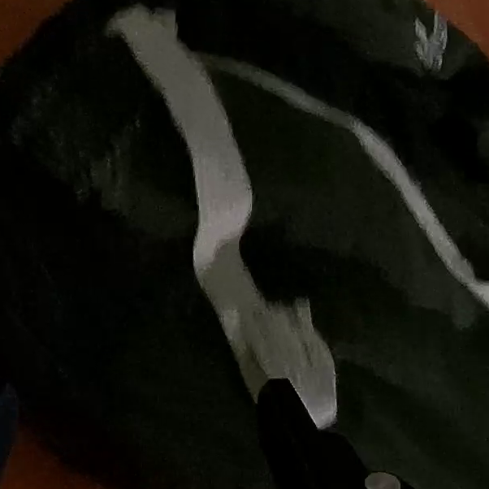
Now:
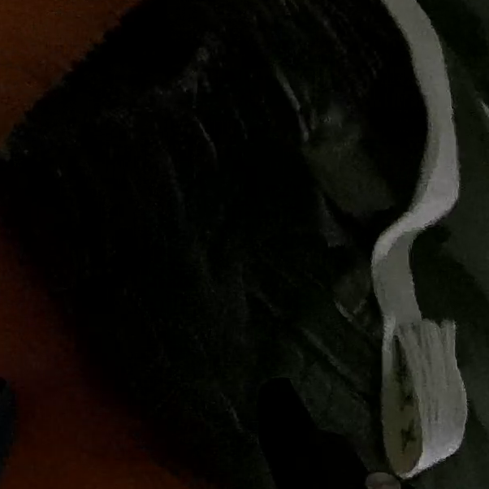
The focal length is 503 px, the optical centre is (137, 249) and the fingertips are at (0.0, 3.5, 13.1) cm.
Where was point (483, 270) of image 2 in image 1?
[349, 247]
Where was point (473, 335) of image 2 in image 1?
[362, 307]
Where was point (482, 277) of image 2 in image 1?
[355, 253]
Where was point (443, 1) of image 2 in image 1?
[272, 27]
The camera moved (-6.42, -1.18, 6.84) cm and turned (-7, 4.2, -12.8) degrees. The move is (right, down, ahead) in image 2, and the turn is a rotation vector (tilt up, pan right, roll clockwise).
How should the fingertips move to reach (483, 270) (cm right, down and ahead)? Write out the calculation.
Same point in image 1: (349, 247)
Lens distortion: too large to triangulate
Depth by eye ≈ 20.3 cm
Right of the camera ≈ 16.9 cm
Down from the camera ≈ 1.0 cm
From the fingertips = (right, down, depth) − fingertips = (16.9, 1.0, 20.3) − (0.0, 3.5, 13.1) = (16.9, -2.5, 7.2) cm
Between the fingers? no
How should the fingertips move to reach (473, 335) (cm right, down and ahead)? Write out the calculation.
Same point in image 1: (362, 307)
Lens distortion: too large to triangulate
Depth by eye ≈ 20.2 cm
Right of the camera ≈ 16.4 cm
Down from the camera ≈ 4.2 cm
From the fingertips = (right, down, depth) − fingertips = (16.4, 4.2, 20.2) − (0.0, 3.5, 13.1) = (16.4, 0.7, 7.1) cm
Between the fingers? no
